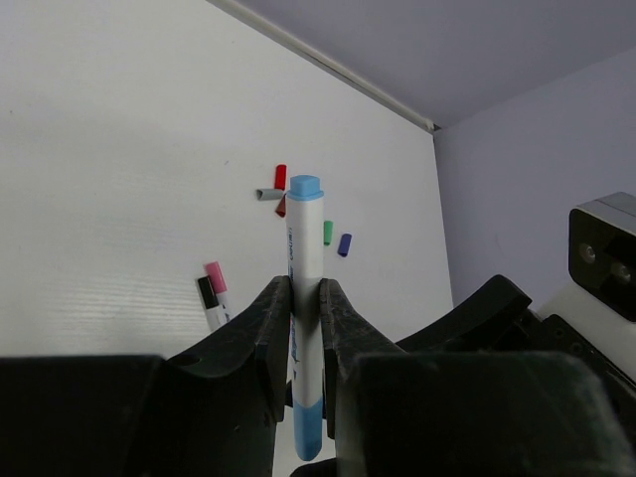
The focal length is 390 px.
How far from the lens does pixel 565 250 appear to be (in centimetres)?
61.7

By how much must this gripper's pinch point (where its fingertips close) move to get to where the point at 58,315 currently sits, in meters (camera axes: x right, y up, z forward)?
(-0.188, -0.036, 0.135)

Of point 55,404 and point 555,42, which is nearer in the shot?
point 55,404

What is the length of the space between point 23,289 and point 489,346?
12.03 inches

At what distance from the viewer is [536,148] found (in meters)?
0.669

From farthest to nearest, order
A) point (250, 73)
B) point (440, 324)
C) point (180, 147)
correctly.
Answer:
1. point (250, 73)
2. point (180, 147)
3. point (440, 324)

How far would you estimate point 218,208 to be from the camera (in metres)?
0.398

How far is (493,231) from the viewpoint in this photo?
705 millimetres

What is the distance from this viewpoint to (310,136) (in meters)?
0.517

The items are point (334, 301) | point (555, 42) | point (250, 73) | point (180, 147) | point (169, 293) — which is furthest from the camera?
point (555, 42)

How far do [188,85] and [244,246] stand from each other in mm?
177

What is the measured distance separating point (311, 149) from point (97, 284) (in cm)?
30.7

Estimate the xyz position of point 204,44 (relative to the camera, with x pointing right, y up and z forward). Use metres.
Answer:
(-0.129, 0.221, 0.426)

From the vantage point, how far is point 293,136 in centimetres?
49.4

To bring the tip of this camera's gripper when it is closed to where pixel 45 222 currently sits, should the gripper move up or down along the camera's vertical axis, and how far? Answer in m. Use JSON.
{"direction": "up", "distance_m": 0.033}

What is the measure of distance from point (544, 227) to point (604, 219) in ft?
1.816

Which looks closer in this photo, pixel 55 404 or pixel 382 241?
pixel 55 404

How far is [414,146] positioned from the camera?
0.707 metres

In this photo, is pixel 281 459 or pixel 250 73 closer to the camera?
pixel 281 459

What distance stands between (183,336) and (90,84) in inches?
9.20

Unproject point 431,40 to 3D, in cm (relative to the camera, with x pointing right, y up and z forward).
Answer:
(16.2, 29.7, 56.2)

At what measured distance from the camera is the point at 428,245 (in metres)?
0.670

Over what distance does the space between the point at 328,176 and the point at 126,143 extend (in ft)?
0.843

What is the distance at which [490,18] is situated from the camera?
522 millimetres

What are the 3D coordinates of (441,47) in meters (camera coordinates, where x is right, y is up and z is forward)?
(0.181, 0.295, 0.577)

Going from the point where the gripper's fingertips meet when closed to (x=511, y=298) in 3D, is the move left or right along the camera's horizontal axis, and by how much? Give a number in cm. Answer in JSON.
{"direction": "right", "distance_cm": 9.5}

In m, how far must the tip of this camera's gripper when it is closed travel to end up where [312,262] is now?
0.013
